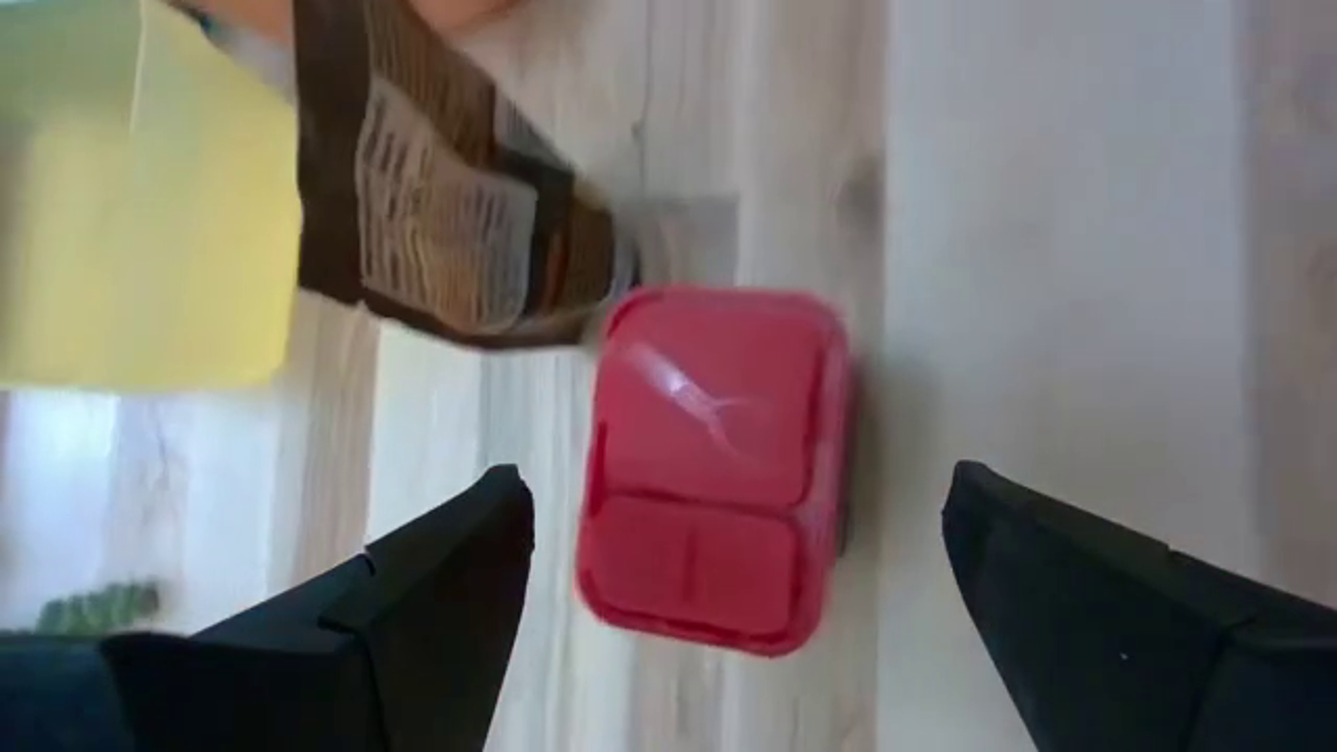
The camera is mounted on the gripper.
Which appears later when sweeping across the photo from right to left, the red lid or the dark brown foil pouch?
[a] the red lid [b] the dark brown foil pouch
[b]
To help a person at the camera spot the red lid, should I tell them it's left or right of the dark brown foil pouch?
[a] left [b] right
[b]
